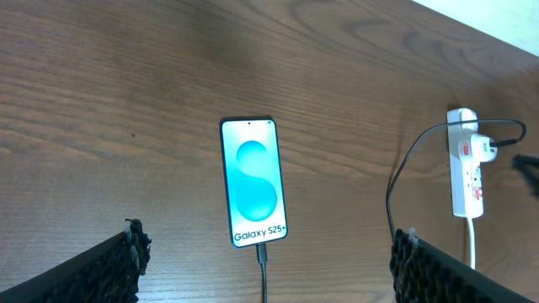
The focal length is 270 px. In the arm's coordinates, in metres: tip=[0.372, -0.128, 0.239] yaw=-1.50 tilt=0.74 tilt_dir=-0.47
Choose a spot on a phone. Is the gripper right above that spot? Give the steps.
Phone: pixel (249, 146)
Spot straight below the gripper: (179, 211)
Offset right in the image ≈ 0.079 m
Offset up in the image ≈ 0.081 m
Image right, in the arm's axes = (cos(yaw), sin(yaw)) = (cos(-1.50), sin(-1.50)) = (0.071, -0.997)
Image up, in the arm's axes = (-sin(yaw), cos(yaw)) = (0.997, 0.071)
Move = offset right × image right + offset up × image up = 0.079 × (0.071, -0.997) + 0.081 × (0.997, 0.071) = (0.086, -0.073) m
New position = tip + move = (0.372, -0.128) + (0.086, -0.073) = (0.458, -0.201) m
Length of the move = √(0.086² + (-0.073)²) = 0.113 m
Lined up (within 0.02 m)? 0.113 ≥ 0.02, so no
